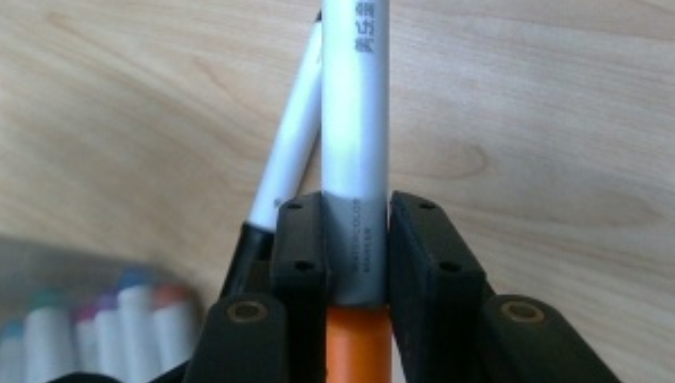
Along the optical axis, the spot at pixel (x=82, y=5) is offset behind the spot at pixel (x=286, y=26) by 0.05m.
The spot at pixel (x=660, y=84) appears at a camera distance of 0.16m.
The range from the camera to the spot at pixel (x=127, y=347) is 0.19m.
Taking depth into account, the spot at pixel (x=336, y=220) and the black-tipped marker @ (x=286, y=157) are 0.09m apart.
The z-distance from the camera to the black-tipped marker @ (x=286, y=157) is 0.18m.
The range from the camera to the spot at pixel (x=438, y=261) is 0.08m.
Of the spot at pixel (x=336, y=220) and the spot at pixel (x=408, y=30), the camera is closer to the spot at pixel (x=336, y=220).
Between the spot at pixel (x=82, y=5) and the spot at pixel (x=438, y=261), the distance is 0.27m.
